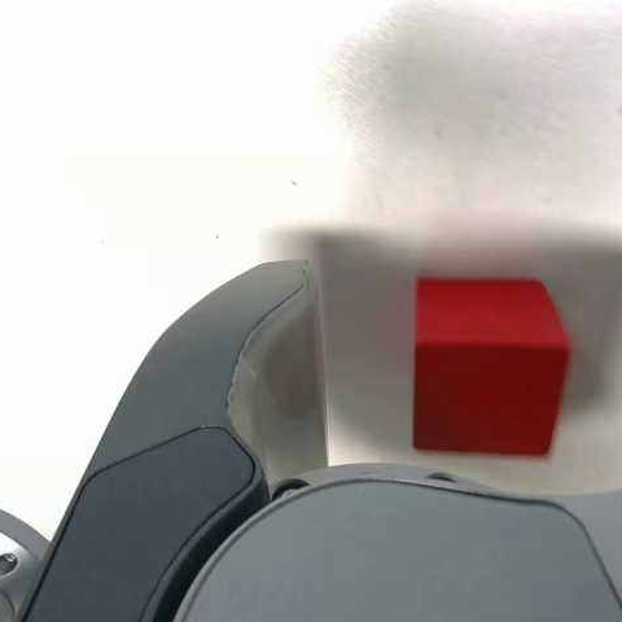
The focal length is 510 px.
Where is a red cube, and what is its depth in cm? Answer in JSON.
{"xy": [490, 337], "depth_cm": 12.9}
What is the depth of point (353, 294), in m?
0.173
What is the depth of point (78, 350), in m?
0.208
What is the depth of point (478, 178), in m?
0.147
